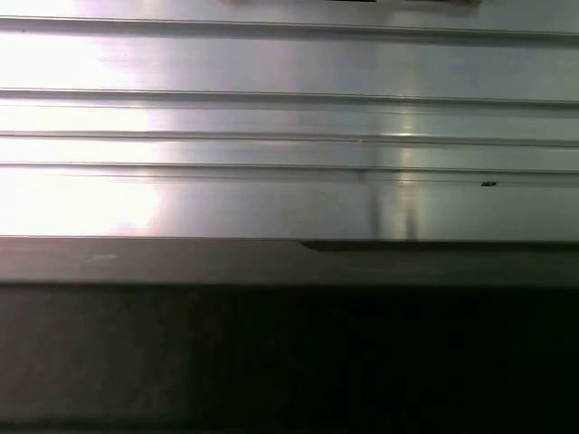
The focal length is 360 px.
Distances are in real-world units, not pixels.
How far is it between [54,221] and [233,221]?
10.0cm

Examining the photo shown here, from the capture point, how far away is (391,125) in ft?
0.674

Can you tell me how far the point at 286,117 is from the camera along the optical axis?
20.3 centimetres

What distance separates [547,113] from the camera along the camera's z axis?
0.685 ft

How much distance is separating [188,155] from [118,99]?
0.165ft

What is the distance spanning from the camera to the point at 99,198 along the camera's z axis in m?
0.201

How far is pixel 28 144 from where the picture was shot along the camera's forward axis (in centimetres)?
19.9

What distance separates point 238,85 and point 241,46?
0.072ft

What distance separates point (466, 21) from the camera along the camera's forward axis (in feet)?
0.664

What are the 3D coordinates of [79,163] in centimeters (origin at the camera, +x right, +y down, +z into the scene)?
(-11.7, -3.2, 20.0)

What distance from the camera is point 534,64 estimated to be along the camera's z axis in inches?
8.10

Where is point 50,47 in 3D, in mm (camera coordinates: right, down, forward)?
(-131, -96, 196)

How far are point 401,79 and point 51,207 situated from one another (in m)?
0.211

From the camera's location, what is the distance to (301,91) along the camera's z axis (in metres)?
0.201

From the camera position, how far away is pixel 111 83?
19.7 centimetres

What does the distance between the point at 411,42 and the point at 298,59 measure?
0.065m

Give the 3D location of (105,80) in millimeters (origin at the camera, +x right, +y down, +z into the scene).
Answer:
(-101, -78, 197)

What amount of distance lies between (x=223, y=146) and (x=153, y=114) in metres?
0.043
